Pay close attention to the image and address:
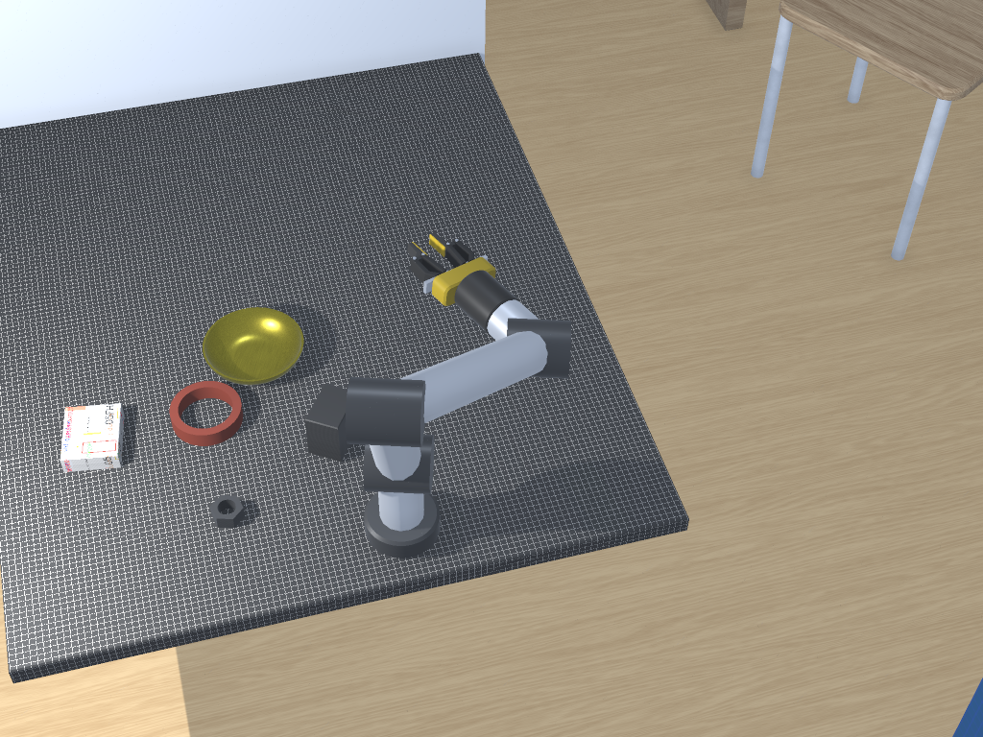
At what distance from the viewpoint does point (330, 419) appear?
6.630ft

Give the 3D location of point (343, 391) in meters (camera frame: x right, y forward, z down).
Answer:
(-0.203, 2.055, 0.031)

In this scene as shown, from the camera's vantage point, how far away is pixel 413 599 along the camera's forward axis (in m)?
2.648

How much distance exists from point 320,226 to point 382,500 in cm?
62.1

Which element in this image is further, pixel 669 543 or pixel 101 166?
pixel 669 543

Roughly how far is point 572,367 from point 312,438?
0.402 metres

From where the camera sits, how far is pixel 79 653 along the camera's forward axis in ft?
6.108

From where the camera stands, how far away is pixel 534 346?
1.892 metres

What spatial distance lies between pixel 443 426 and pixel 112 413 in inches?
18.07

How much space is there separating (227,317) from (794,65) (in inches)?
78.25

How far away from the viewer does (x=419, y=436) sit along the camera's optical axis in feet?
5.390

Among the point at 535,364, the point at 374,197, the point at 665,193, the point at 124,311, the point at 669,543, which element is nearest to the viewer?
the point at 535,364

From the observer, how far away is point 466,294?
1.992m

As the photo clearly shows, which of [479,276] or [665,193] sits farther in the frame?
[665,193]

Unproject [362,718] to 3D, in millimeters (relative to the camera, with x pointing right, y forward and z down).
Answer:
(-215, 2492, 581)

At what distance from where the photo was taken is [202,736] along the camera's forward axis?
2466 millimetres

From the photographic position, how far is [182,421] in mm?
2079
